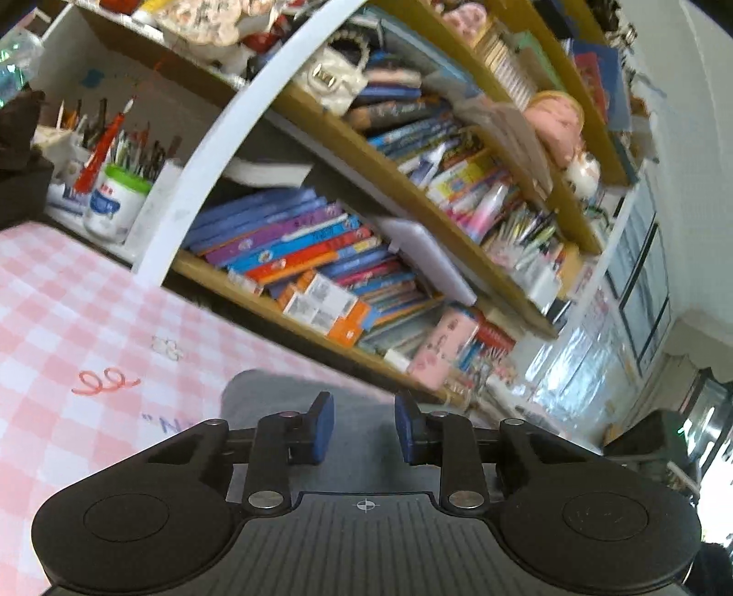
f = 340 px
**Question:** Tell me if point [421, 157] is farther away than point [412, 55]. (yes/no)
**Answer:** Yes

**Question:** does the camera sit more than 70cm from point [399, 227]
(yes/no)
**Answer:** No

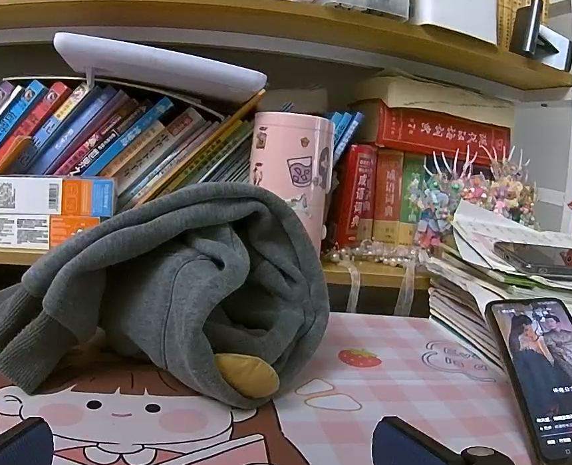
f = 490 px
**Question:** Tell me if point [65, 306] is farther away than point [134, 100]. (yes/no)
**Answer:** No

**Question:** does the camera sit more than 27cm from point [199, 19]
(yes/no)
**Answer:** Yes

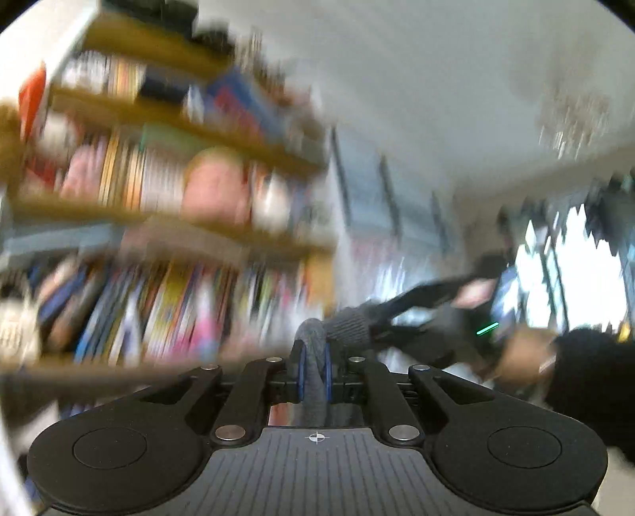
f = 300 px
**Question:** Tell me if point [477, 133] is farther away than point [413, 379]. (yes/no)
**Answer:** Yes

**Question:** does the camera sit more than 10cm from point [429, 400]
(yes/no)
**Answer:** No

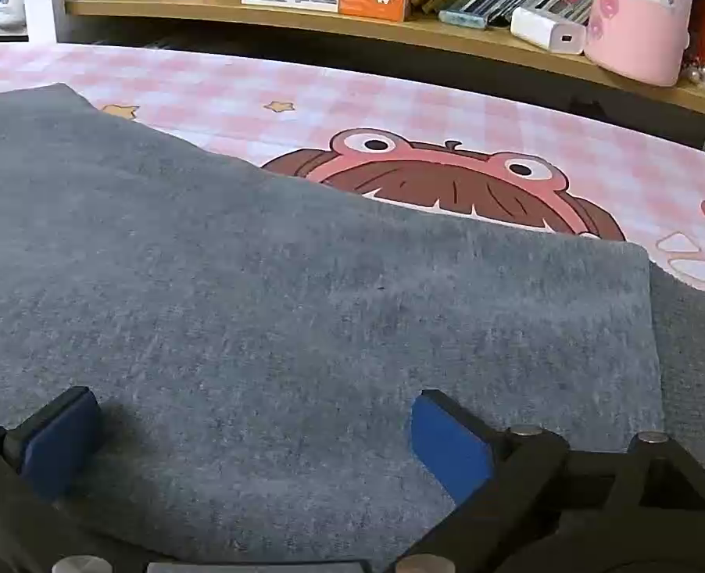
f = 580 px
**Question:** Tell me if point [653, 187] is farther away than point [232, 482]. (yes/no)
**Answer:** Yes

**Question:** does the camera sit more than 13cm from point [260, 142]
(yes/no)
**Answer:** Yes

